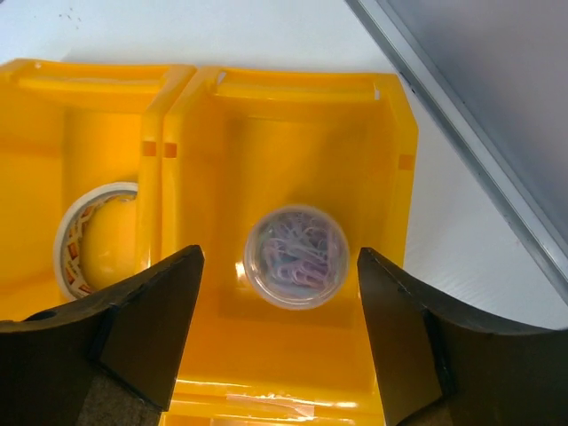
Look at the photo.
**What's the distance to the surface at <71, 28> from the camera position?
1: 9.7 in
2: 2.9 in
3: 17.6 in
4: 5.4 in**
1

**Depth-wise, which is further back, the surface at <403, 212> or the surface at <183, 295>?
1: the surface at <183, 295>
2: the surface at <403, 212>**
2

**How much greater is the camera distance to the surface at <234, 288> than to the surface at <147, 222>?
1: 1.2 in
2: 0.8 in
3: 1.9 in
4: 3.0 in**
4

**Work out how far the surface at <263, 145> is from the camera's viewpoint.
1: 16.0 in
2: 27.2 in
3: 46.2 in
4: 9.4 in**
4

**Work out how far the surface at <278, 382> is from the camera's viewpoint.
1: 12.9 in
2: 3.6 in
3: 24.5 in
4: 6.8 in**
4

